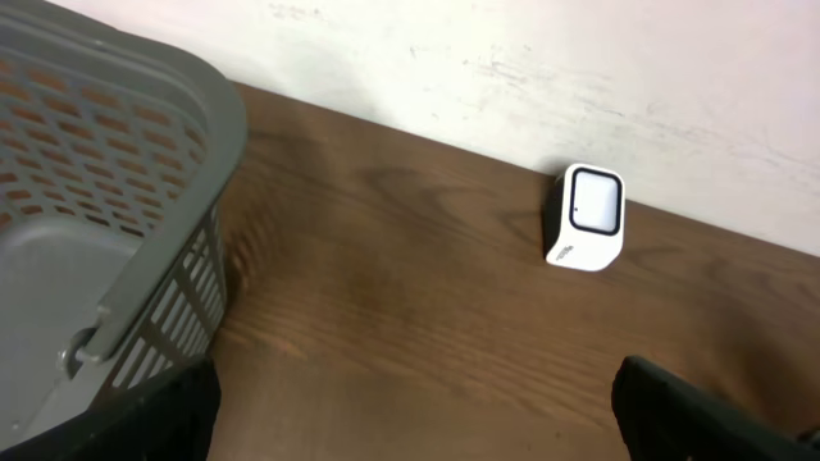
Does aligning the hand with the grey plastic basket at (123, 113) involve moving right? No.
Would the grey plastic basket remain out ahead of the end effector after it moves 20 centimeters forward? Yes.
